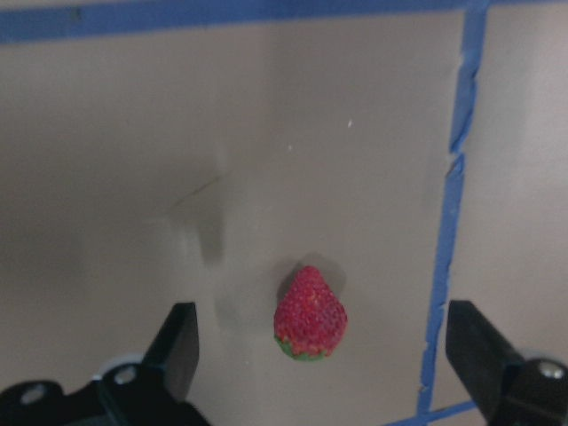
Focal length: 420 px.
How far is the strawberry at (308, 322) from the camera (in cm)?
17.2
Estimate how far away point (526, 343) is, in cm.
25.2
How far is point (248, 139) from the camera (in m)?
0.153
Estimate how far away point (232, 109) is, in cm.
14.7
